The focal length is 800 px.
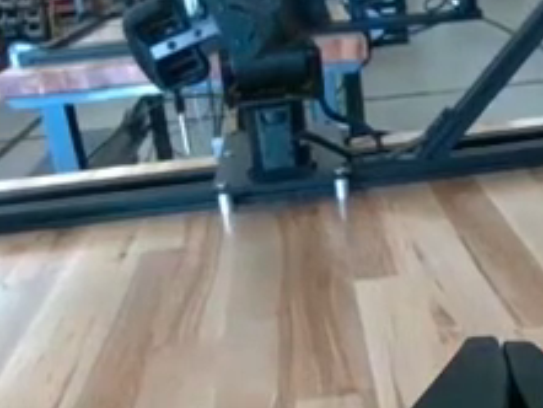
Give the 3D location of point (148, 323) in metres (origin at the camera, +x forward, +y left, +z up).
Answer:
(0.487, 0.069, -0.071)

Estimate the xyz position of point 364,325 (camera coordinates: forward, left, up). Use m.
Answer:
(0.443, -0.053, -0.068)

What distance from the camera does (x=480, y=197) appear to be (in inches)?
23.41

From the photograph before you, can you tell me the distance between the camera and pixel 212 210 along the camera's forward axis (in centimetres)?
64.7

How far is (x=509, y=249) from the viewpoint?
50.5 cm

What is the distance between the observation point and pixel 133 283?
538mm

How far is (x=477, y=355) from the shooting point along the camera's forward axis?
0.096 metres

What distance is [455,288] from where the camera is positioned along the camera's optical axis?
1.536ft

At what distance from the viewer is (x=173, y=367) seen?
1.428 ft

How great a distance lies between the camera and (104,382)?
1.422ft

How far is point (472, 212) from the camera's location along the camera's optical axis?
1.873 ft
